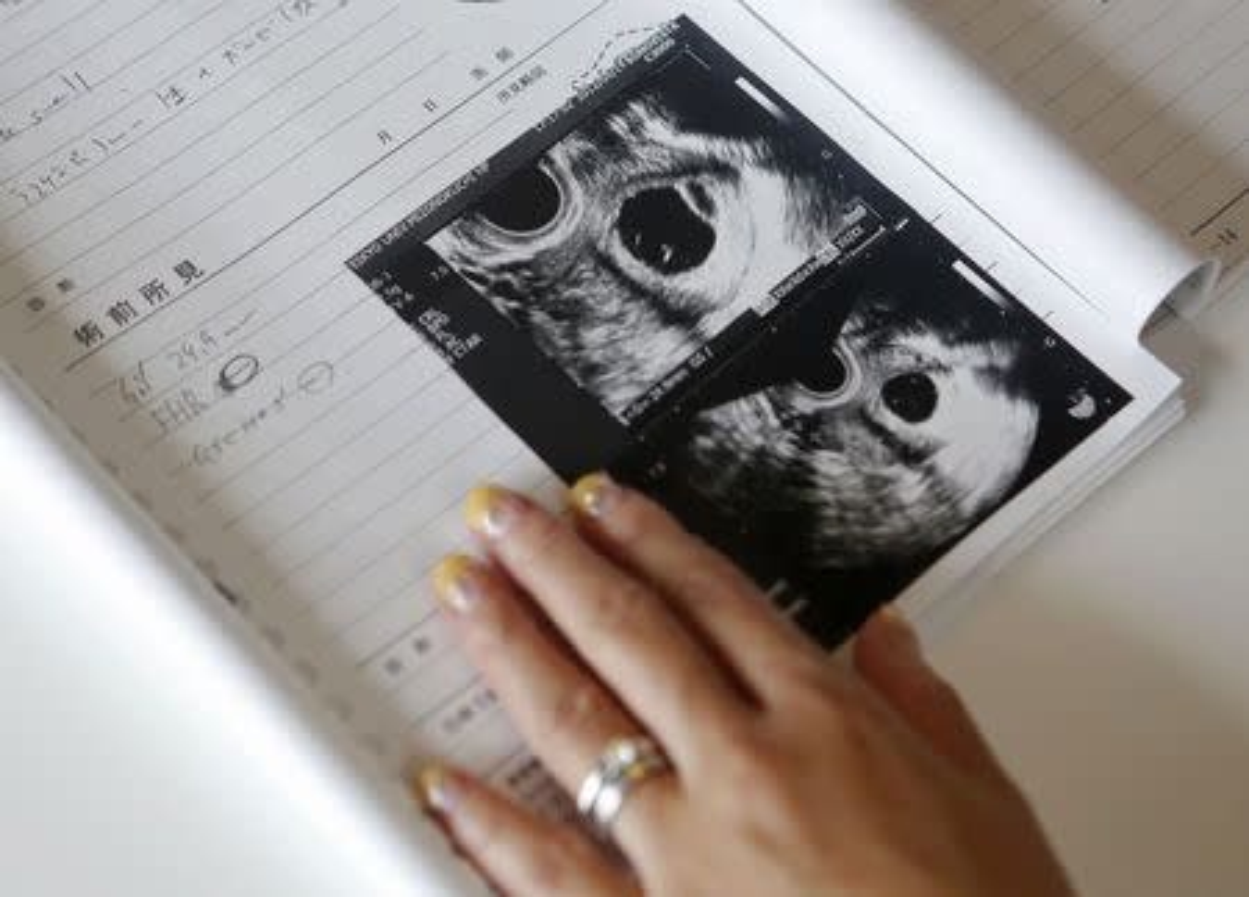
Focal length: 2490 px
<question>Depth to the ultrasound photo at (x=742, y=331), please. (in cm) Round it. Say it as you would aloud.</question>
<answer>Fifty centimetres.</answer>
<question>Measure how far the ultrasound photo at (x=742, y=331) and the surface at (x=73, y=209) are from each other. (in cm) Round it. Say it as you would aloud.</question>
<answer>Fourteen centimetres.</answer>
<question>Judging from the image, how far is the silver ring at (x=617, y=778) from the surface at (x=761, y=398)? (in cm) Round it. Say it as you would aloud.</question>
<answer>Nine centimetres.</answer>
